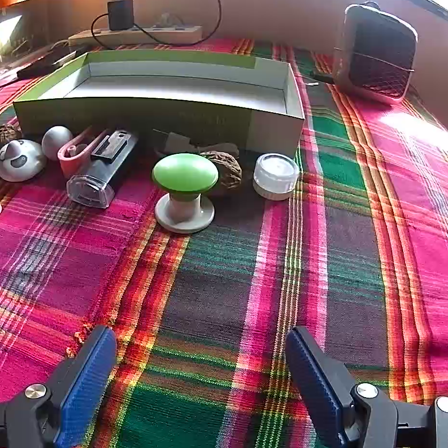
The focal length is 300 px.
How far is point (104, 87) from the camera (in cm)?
28.5
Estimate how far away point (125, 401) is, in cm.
10.7
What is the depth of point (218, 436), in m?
0.100
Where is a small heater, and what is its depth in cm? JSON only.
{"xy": [376, 51], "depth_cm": 25.9}
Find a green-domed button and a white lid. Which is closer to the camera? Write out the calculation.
Green-domed button: pixel (182, 173), depth ≈ 14.4 cm
White lid: pixel (276, 173), depth ≈ 16.9 cm
Compare the depths: 14.4 < 16.9
Closer: green-domed button
